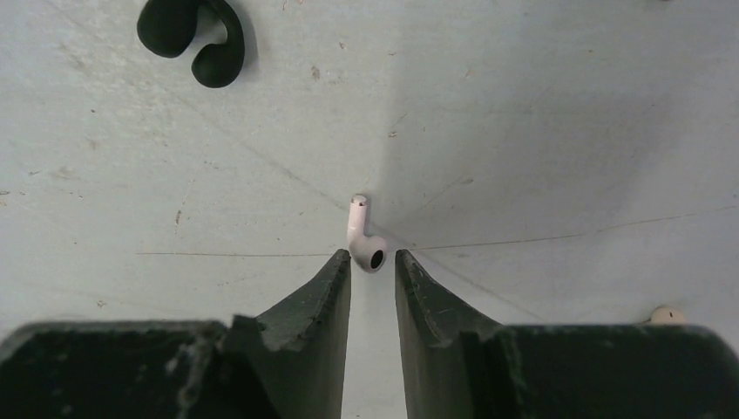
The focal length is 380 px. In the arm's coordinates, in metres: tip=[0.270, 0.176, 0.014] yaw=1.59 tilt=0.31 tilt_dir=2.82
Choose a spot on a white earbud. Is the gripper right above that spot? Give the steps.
White earbud: pixel (368, 248)
Going straight down, the gripper lands at: (370, 252)
Error right in the picture ≈ -0.001 m
Error up in the picture ≈ 0.002 m
Picture right, in the arm's axes = (cos(yaw), sin(yaw)) = (cos(1.59), sin(1.59)) = (-0.019, 1.000)
Picture up, in the arm's axes = (-sin(yaw), cos(yaw)) = (-1.000, -0.019)
Move = error right * picture right + error up * picture up = -0.001 * (-0.019, 1.000) + 0.002 * (-1.000, -0.019) = (-0.002, -0.001) m
New position = tip + move = (0.270, 0.176) + (-0.002, -0.001) = (0.268, 0.175) m
Length of the move = sqrt((-0.002)^2 + (-0.001)^2) = 0.002 m
Lined up (within 0.02 m)? 0.002 < 0.02, so yes
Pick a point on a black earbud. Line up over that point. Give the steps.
Black earbud: pixel (167, 19)
Going straight down, the gripper lands at: (370, 252)
Error right in the picture ≈ -0.051 m
Error up in the picture ≈ 0.086 m
Picture right, in the arm's axes = (cos(yaw), sin(yaw)) = (cos(1.59), sin(1.59)) = (-0.019, 1.000)
Picture up, in the arm's axes = (-sin(yaw), cos(yaw)) = (-1.000, -0.019)
Move = error right * picture right + error up * picture up = -0.051 * (-0.019, 1.000) + 0.086 * (-1.000, -0.019) = (-0.085, -0.053) m
New position = tip + move = (0.270, 0.176) + (-0.085, -0.053) = (0.185, 0.123) m
Length of the move = sqrt((-0.085)^2 + (-0.053)^2) = 0.100 m
Lined up before the move (within 0.02 m)? 0.100 >= 0.02, so no
